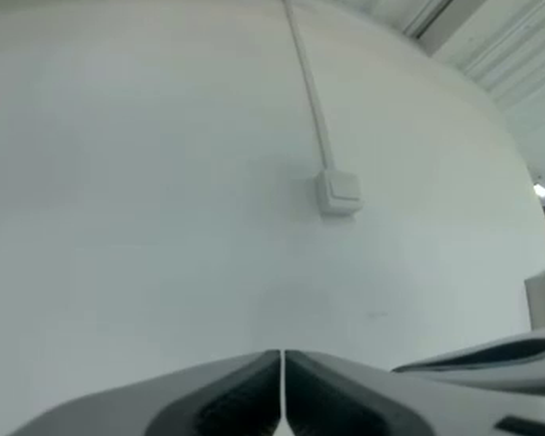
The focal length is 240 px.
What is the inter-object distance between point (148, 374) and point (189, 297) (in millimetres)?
137

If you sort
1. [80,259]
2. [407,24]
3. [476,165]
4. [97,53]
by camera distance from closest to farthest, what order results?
[80,259] < [97,53] < [476,165] < [407,24]

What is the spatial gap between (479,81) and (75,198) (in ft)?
8.642

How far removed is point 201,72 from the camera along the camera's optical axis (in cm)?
54.2

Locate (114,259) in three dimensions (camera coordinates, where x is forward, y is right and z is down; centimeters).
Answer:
(34.4, -25.3, 6.3)

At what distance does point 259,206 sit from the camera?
453mm

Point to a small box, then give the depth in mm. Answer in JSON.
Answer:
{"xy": [335, 192], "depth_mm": 467}

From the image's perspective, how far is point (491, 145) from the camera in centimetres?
106.2

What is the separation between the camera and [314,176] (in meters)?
0.521

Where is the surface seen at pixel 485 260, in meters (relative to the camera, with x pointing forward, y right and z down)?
(0.645, 0.738, 0.139)

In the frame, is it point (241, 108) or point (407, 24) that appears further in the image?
point (407, 24)

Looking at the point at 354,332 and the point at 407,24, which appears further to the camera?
the point at 407,24

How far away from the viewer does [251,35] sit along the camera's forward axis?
663 mm

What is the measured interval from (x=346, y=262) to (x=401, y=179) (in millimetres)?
333

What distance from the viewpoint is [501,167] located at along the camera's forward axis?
1010mm

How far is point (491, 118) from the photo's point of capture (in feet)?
4.241

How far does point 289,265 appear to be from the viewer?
1.404ft

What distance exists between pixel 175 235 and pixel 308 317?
0.894 ft
